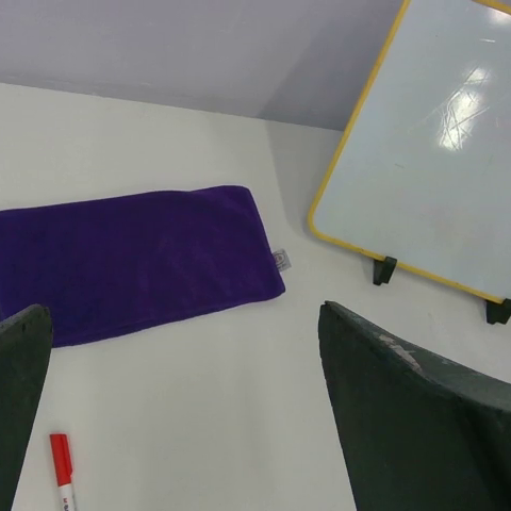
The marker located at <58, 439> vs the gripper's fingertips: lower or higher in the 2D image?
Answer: lower
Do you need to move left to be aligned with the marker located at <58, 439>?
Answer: yes
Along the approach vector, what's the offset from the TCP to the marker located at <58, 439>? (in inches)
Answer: 1.8 in
